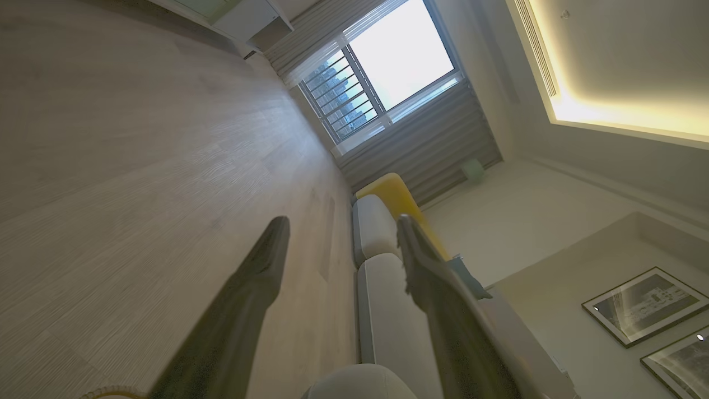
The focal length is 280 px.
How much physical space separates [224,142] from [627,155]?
2953mm

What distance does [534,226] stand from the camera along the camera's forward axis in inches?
100.56

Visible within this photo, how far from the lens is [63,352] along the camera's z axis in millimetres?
417

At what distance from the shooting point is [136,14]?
1115 mm

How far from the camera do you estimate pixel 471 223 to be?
122.51 inches

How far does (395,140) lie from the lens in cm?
365.3

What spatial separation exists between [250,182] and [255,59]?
6.252ft

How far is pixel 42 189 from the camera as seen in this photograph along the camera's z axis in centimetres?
50.4

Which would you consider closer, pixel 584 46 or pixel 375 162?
pixel 584 46

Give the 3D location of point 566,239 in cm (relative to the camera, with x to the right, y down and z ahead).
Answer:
(173.8, 32.5, 223.8)

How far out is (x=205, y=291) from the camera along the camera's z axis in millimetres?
750

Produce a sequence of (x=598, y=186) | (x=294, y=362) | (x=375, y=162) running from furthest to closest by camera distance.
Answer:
(x=375, y=162) > (x=598, y=186) > (x=294, y=362)

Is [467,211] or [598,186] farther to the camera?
[467,211]

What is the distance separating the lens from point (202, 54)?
154.5cm

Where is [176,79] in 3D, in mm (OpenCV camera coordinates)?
(-780, -527, 1156)

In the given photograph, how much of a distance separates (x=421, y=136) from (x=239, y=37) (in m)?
2.542

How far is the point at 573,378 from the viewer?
167.9 centimetres

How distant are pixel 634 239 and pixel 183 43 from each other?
3429mm

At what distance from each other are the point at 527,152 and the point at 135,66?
3.920 m

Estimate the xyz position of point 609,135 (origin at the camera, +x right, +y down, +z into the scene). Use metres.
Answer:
(2.123, -0.533, 2.211)

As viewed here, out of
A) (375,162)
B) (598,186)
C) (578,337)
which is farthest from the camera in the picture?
(375,162)

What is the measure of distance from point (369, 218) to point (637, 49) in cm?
221.9

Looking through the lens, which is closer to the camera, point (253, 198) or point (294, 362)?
point (294, 362)
